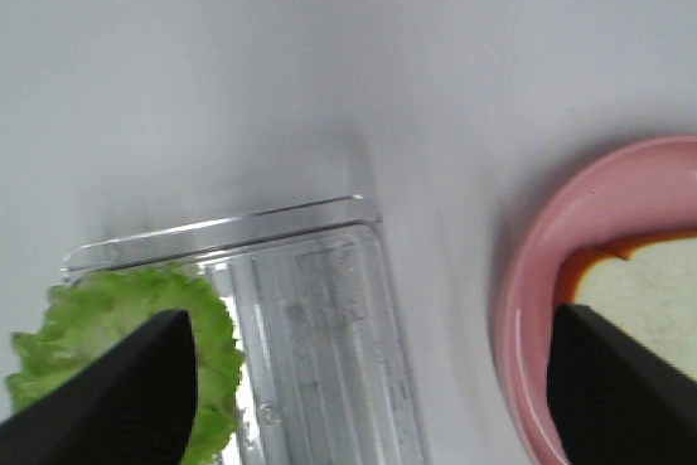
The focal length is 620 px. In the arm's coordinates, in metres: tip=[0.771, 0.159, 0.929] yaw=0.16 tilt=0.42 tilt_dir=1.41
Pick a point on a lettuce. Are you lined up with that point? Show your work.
Lettuce: pixel (91, 315)
Spot straight below the gripper: (307, 260)
Error right in the image ≈ -0.088 m
Error up in the image ≈ -0.018 m
Image right, in the arm's axes = (cos(yaw), sin(yaw)) = (cos(0.16), sin(0.16)) = (0.987, 0.159)
Image up, in the arm's axes = (-sin(yaw), cos(yaw)) = (-0.159, 0.987)
Move = error right × image right + error up × image up = -0.088 × (0.987, 0.159) + (-0.018) × (-0.159, 0.987) = (-0.084, -0.032) m
Goal = tip + move = (0.771, 0.159) + (-0.084, -0.032) = (0.687, 0.127) m
Distance to move = √((-0.084)² + (-0.032)²) = 0.090 m
Lined up (within 0.02 m)? 0.090 ≥ 0.02, so no
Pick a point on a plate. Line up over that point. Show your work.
Plate: pixel (668, 183)
Spot straight below the gripper: (307, 260)
Error right in the image ≈ 0.190 m
Error up in the image ≈ 0.043 m
Image right, in the arm's axes = (cos(yaw), sin(yaw)) = (cos(0.16), sin(0.16)) = (0.987, 0.159)
Image up, in the arm's axes = (-sin(yaw), cos(yaw)) = (-0.159, 0.987)
Move = error right × image right + error up × image up = 0.190 × (0.987, 0.159) + 0.043 × (-0.159, 0.987) = (0.181, 0.073) m
Goal = tip + move = (0.771, 0.159) + (0.181, 0.073) = (0.952, 0.232) m
Distance to move = √(0.181² + 0.073²) = 0.195 m
Lined up already (within 0.02 m)? 0.195 ≥ 0.02, so no
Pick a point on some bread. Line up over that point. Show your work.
Bread: pixel (691, 291)
Spot straight below the gripper: (307, 260)
Error right in the image ≈ 0.191 m
Error up in the image ≈ -0.012 m
Image right, in the arm's axes = (cos(yaw), sin(yaw)) = (cos(0.16), sin(0.16)) = (0.987, 0.159)
Image up, in the arm's axes = (-sin(yaw), cos(yaw)) = (-0.159, 0.987)
Move = error right × image right + error up × image up = 0.191 × (0.987, 0.159) + (-0.012) × (-0.159, 0.987) = (0.190, 0.019) m
Goal = tip + move = (0.771, 0.159) + (0.190, 0.019) = (0.961, 0.178) m
Distance to move = √(0.190² + 0.019²) = 0.191 m
Lined up already (within 0.02 m)? 0.191 ≥ 0.02, so no
